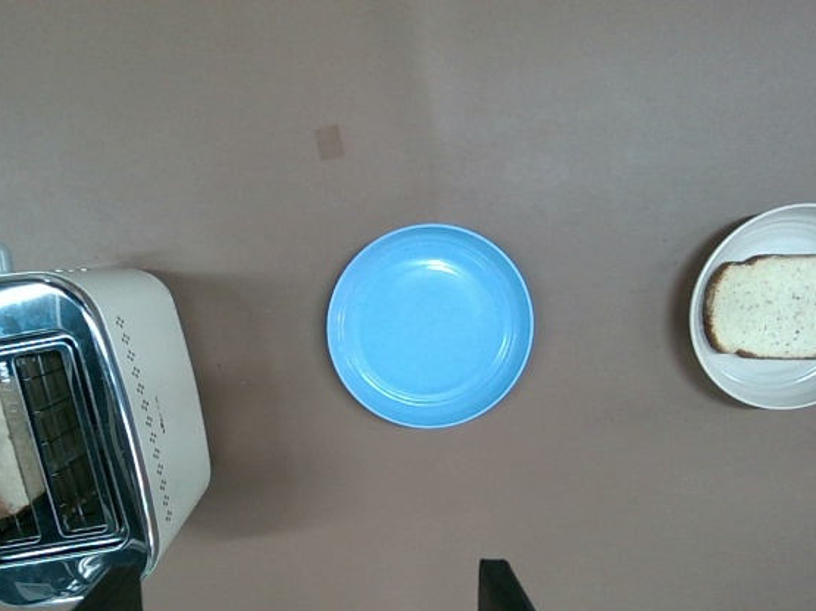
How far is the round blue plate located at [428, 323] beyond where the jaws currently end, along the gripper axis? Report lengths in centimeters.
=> 40.7
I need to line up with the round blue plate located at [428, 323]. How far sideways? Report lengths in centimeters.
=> right by 8.7
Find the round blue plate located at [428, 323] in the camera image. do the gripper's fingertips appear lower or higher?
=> lower
